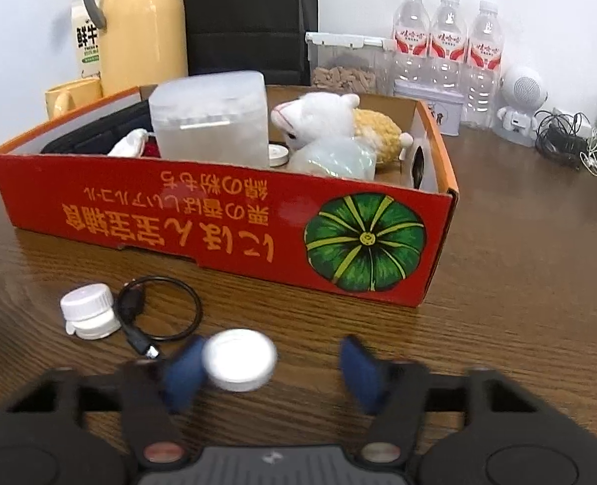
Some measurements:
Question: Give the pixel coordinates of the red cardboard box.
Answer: x=224, y=221

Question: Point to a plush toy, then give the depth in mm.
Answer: x=323, y=122, 247 mm

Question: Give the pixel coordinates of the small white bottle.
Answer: x=89, y=311

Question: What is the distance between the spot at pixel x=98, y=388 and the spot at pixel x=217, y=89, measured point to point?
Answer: about 162 mm

